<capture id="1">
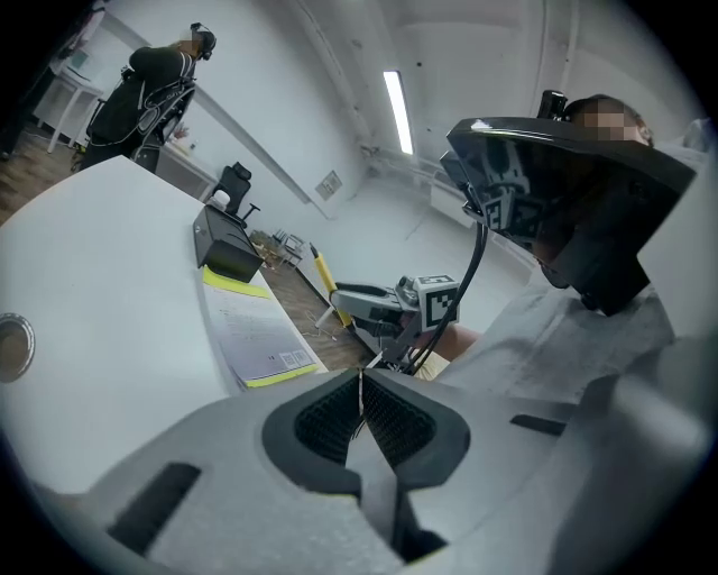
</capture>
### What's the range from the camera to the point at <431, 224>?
About 2.95 m

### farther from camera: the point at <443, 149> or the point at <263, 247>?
The point at <263, 247>

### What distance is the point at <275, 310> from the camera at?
About 0.39 m

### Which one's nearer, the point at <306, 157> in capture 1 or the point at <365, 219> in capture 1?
The point at <306, 157> in capture 1

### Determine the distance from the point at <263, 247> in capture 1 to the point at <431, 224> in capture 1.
About 3.10 m

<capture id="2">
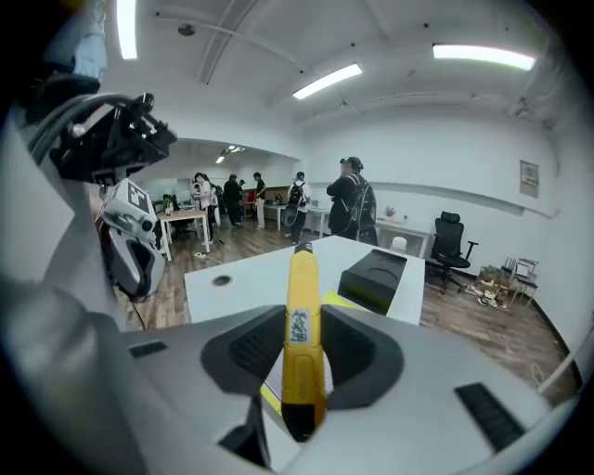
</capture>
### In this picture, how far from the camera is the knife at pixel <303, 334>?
About 0.10 m

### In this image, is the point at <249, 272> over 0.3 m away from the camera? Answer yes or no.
Yes

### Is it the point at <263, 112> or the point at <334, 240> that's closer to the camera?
The point at <334, 240>

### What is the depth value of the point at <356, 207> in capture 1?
About 3.51 m

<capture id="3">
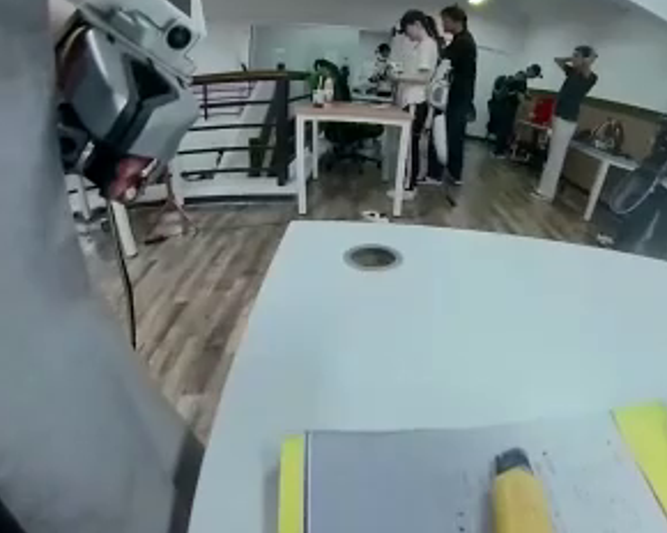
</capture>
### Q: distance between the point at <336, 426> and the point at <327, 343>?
About 0.08 m

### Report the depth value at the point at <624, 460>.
About 0.14 m

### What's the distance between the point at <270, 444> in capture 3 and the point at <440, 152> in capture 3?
About 2.91 m

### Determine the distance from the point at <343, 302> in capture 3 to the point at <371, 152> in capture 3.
About 3.86 m

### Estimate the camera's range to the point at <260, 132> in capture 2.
About 2.69 m

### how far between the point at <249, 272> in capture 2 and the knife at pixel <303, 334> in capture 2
About 0.40 m

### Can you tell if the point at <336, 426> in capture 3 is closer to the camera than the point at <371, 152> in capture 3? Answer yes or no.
Yes

